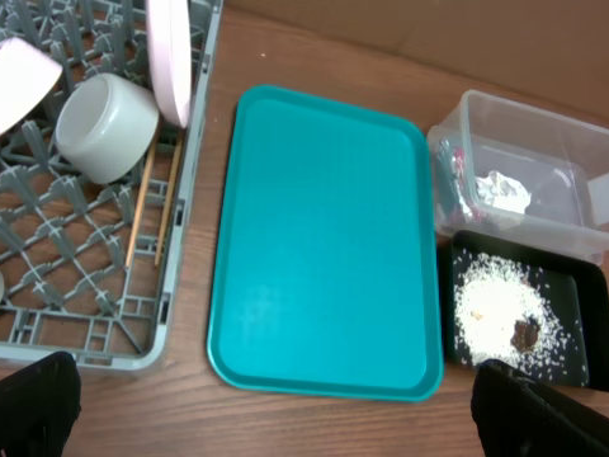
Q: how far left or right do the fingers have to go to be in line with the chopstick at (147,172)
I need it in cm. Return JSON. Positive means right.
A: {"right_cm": -16}
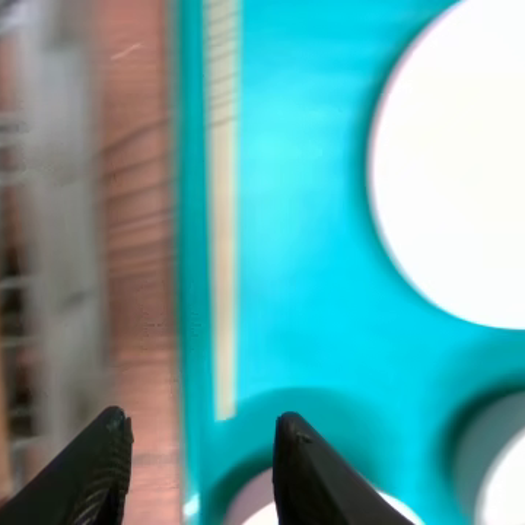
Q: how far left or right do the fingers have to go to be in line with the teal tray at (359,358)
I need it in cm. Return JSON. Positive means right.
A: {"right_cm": 9}
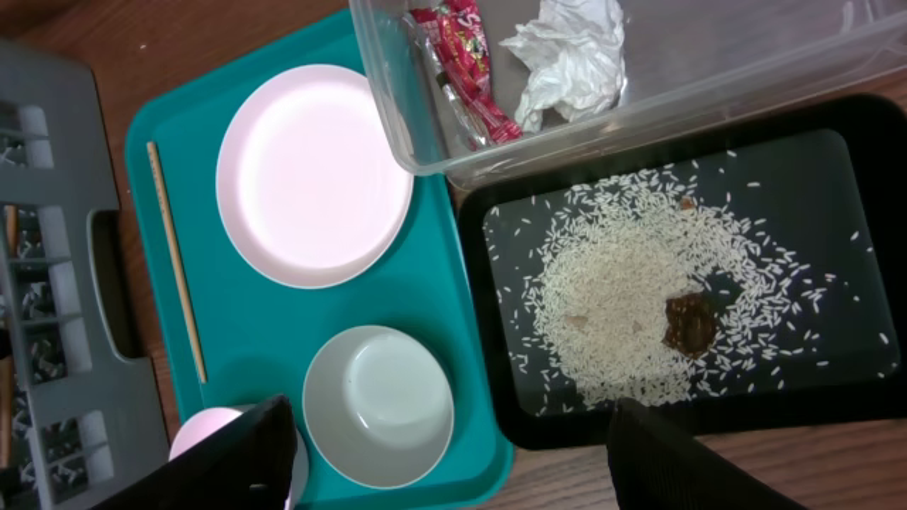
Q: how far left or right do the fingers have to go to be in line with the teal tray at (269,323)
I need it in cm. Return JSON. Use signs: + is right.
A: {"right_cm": -16}
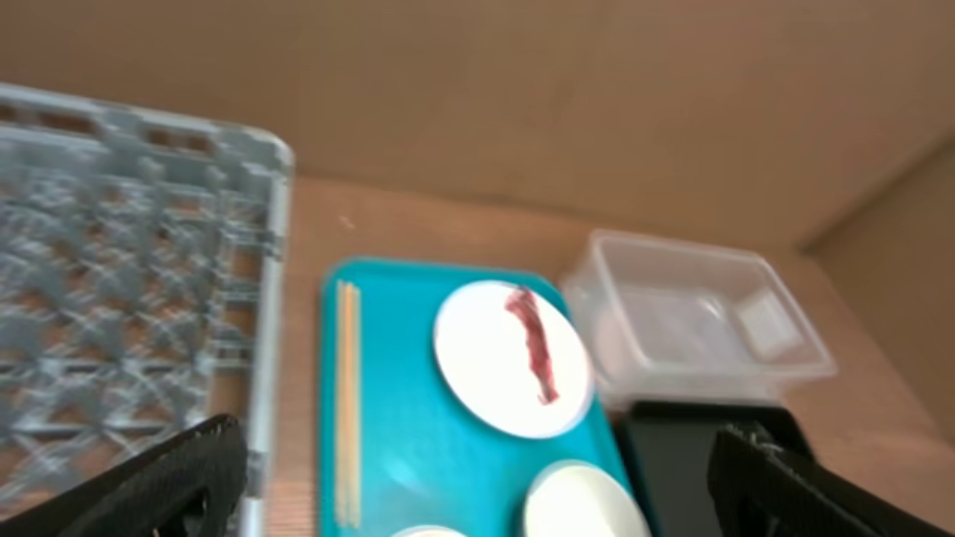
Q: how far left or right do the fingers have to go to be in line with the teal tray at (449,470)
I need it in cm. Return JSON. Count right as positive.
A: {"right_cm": -3}
